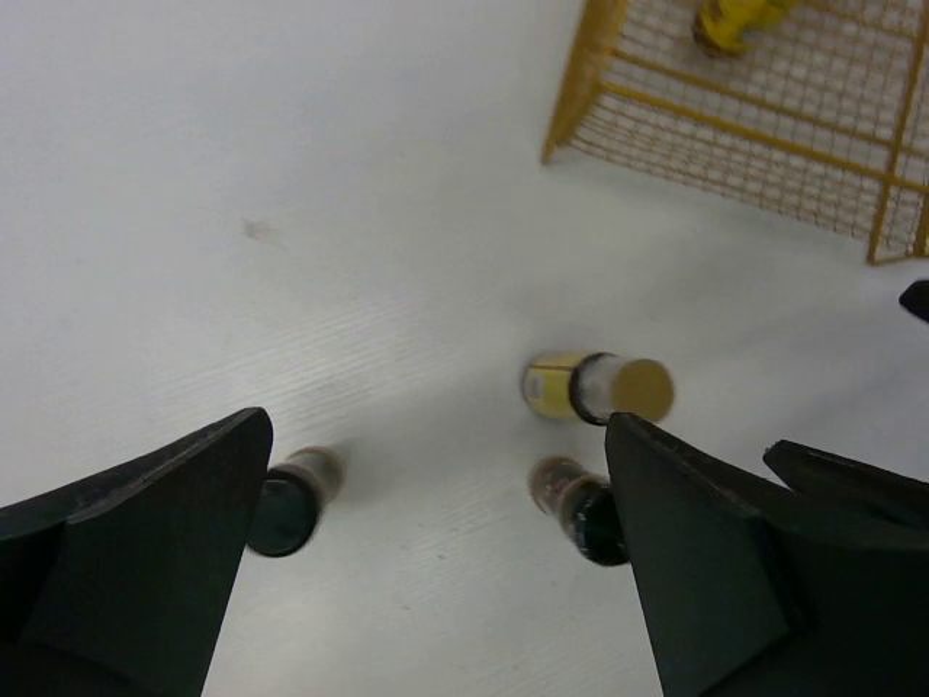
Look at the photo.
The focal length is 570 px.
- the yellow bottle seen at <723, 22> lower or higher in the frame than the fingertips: higher
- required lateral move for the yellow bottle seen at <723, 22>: right
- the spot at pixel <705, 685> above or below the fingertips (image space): below
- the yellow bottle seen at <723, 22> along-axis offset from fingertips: 28.8 cm
